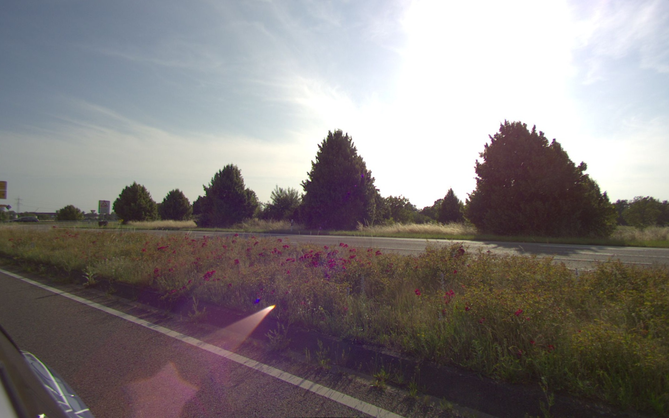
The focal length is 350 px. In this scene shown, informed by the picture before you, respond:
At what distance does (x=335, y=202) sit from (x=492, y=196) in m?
12.7

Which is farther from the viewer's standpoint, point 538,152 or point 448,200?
point 448,200

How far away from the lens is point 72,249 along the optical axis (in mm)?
10223

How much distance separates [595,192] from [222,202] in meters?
34.4

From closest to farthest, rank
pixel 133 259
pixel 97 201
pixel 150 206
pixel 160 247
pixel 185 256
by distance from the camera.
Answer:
pixel 185 256 → pixel 133 259 → pixel 160 247 → pixel 97 201 → pixel 150 206

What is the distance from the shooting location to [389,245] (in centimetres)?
1454

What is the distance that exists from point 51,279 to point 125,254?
159cm

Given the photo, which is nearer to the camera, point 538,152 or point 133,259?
point 133,259

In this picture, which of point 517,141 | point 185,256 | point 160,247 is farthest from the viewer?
point 517,141

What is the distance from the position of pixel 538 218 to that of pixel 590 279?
19610mm

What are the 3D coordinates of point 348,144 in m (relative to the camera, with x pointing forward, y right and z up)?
(33.79, 1.92, 5.99)

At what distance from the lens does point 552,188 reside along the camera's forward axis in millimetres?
22072

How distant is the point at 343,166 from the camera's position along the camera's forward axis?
31.0 metres

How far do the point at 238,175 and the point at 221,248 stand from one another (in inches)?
1433

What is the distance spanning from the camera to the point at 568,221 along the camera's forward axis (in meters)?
22.1

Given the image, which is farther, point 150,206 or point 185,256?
point 150,206

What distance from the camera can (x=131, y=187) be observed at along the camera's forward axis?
63395mm

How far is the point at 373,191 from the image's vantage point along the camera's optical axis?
3198cm

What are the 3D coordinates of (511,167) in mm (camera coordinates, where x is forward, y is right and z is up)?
(23416, 12286, 2678)

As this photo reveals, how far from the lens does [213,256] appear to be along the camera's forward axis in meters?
8.43

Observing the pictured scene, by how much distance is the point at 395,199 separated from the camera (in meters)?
70.8

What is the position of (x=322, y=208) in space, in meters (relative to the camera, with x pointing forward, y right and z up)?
(30.24, -0.61, -0.04)

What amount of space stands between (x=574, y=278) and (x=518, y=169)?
21.3m
